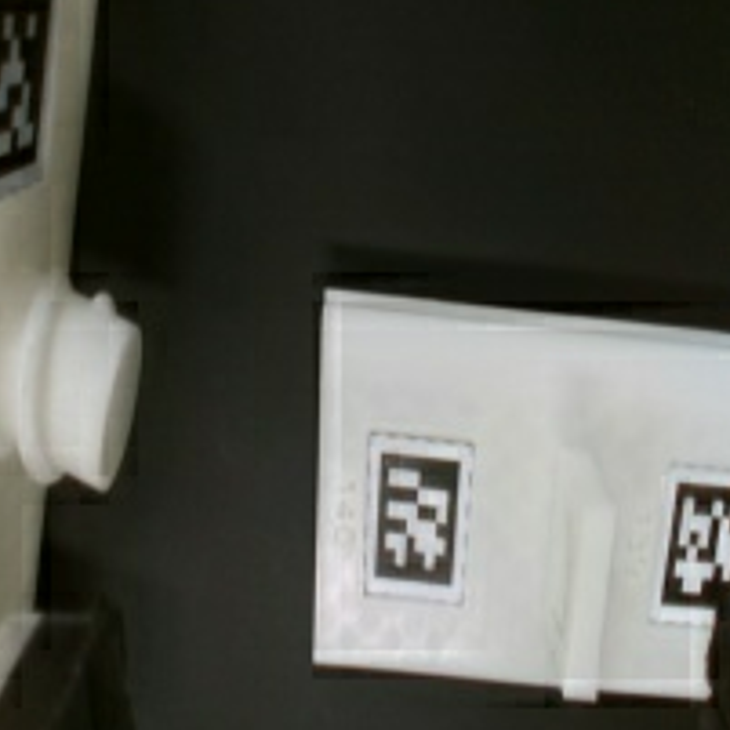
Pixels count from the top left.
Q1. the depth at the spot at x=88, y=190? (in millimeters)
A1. 141 millimeters

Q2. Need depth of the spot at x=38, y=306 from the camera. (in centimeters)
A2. 11.1 centimeters

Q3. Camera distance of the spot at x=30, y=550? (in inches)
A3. 6.0 inches

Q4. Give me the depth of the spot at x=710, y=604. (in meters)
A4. 0.148 meters

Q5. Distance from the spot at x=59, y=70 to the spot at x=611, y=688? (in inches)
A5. 6.2 inches

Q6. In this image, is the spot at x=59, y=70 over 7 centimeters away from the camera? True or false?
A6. true

